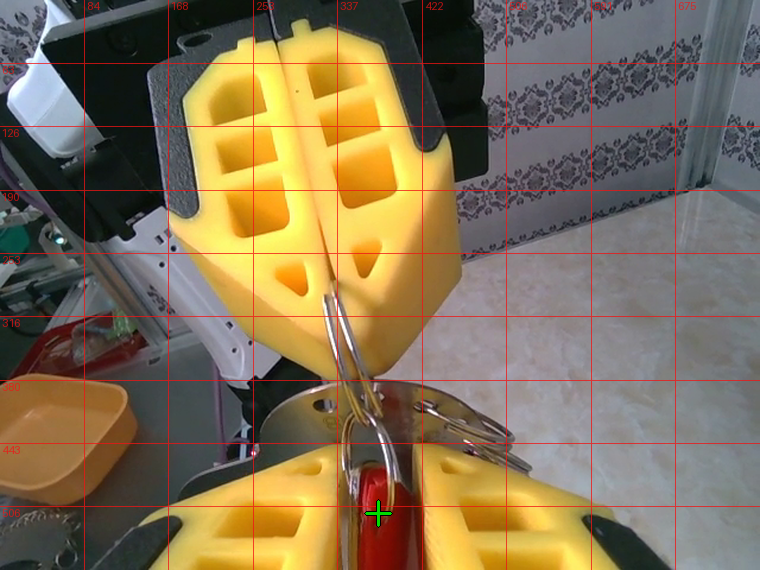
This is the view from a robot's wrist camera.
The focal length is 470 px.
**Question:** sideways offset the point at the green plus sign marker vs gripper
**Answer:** For the point at the green plus sign marker: 0.1 cm left.

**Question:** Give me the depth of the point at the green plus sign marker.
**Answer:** Maybe 7.7 cm.

